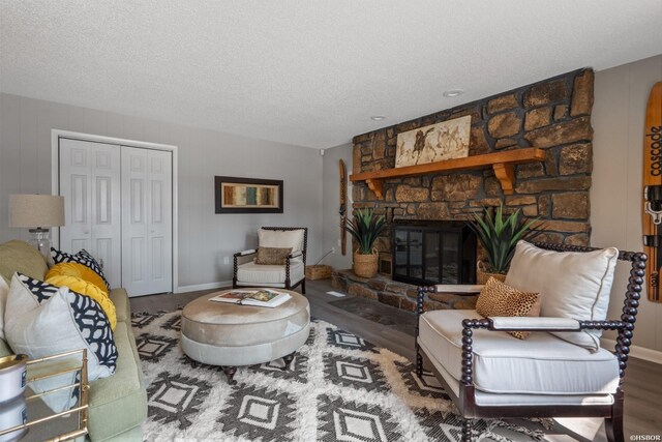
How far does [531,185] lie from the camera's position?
3.03 m

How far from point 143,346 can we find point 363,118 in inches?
132

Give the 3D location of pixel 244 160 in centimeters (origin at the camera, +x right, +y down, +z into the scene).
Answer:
(-135, -94, 502)

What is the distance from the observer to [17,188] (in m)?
3.40

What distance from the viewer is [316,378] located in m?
2.13

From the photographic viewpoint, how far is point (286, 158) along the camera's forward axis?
17.9ft

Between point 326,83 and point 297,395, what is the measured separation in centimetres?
255

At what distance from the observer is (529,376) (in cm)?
146

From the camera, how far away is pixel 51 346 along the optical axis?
1.20 metres

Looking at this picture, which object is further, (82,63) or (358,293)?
(358,293)

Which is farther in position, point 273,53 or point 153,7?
point 273,53

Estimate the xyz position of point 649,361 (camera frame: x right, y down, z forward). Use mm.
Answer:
(2377, 1051, 2396)

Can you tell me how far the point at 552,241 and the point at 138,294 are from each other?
4.77 m

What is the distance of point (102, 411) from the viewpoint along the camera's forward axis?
1.18 meters

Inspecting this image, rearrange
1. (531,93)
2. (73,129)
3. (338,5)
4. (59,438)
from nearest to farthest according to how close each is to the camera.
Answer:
(59,438) < (338,5) < (531,93) < (73,129)

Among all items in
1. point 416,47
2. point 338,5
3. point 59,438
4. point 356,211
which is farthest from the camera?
point 356,211

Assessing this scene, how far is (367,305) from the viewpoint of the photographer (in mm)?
3877

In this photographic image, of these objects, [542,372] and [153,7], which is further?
[153,7]

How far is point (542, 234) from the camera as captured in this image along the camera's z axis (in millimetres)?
2938

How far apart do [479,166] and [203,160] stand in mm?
3634

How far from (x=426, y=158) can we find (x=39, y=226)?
12.8 feet

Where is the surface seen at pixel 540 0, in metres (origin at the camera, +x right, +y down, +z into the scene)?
(1.20, -1.26, 1.84)

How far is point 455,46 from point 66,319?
9.05ft
